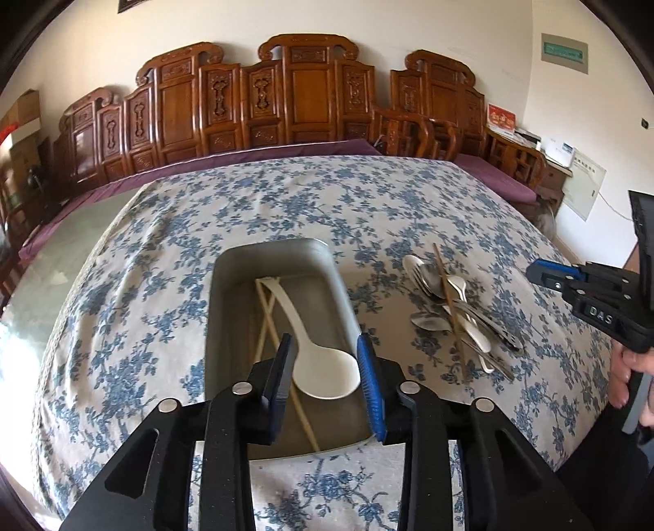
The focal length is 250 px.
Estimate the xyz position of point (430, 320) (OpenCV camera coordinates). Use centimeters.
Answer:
(11.2, 4.5, 25.3)

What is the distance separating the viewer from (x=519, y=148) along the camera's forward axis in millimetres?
971

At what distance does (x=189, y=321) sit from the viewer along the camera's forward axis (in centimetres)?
24.9

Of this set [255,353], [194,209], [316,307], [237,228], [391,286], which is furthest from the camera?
[194,209]

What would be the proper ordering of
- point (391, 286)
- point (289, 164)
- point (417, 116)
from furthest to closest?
1. point (417, 116)
2. point (289, 164)
3. point (391, 286)

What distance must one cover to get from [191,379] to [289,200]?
350 millimetres

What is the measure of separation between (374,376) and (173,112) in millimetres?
1474

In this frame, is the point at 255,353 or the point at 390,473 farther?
the point at 255,353

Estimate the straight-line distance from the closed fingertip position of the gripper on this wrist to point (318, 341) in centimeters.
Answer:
11.2

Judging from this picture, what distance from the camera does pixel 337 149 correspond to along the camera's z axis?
104.8 cm

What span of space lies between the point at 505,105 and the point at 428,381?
6.693ft

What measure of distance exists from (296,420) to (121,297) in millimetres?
285

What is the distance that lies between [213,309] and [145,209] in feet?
1.399

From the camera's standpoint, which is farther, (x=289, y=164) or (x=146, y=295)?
(x=289, y=164)

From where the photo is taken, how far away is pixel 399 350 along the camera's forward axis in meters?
0.236

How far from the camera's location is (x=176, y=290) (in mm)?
281

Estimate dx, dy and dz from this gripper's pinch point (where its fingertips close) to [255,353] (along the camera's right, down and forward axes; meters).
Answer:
(-0.067, 0.037, 0.094)

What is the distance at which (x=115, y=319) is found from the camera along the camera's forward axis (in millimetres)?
238

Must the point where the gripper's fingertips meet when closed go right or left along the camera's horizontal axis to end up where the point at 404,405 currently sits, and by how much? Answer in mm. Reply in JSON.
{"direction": "right", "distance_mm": 26}

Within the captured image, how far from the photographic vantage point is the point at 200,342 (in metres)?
0.232

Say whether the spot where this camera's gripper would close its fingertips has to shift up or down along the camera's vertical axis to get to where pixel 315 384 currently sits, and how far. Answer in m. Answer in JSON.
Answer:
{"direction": "down", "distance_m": 0.048}

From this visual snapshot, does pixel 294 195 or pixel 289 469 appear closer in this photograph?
pixel 289 469

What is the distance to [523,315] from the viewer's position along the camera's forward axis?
0.863 ft

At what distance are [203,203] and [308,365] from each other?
40.6 cm

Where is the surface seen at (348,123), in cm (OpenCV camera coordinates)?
(11.5, -81.2, 114.4)

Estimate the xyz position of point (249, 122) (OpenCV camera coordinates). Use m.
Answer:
(-0.387, -0.786, 1.050)

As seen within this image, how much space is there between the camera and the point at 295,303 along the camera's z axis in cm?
27.1
